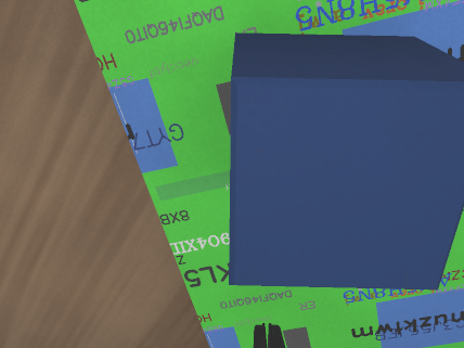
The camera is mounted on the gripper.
Fingertip proximity: pixel (331, 300) or the block @ (350, 158)?
Answer:
Pixel (331, 300).
so is pixel (58, 288) left of the tool tip or what
Answer:
Yes.
How far does the hand need to go straight ahead to be even with pixel (58, 288) (centimetres)? Round it.
Answer:
About 4 cm.
